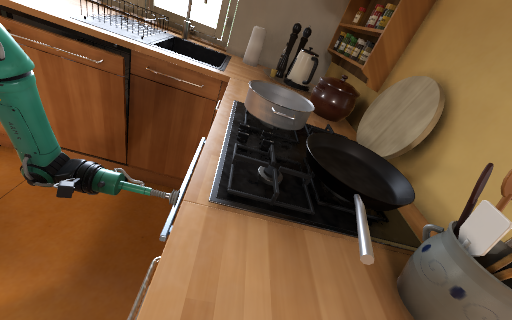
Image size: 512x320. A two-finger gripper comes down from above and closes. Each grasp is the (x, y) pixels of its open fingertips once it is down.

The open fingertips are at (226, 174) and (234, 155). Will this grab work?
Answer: No

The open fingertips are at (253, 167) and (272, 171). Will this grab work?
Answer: No

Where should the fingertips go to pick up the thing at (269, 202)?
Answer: [[260, 190], [283, 199]]

